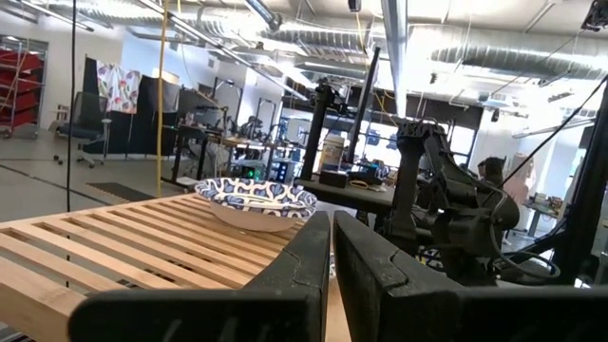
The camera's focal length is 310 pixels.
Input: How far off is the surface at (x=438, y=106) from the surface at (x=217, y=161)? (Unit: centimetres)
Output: 340.9 centimetres
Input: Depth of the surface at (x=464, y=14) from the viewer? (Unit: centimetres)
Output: 338.2 centimetres
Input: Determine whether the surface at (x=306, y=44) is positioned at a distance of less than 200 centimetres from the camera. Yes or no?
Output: no
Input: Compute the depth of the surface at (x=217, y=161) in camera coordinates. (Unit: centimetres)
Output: 387.9 centimetres
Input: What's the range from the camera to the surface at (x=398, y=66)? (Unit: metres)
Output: 3.857 metres
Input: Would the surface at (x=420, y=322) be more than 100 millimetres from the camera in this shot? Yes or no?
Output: no
